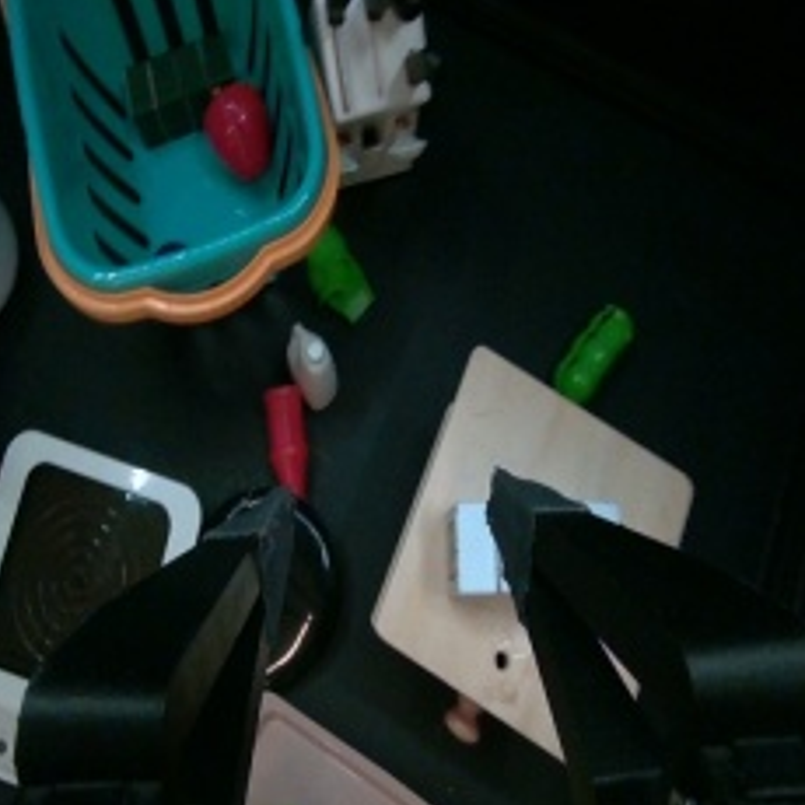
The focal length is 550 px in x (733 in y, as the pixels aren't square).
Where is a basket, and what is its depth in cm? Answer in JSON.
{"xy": [120, 218], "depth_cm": 44.2}
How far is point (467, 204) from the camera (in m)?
0.49
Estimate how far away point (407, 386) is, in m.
0.46
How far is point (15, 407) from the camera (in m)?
0.46
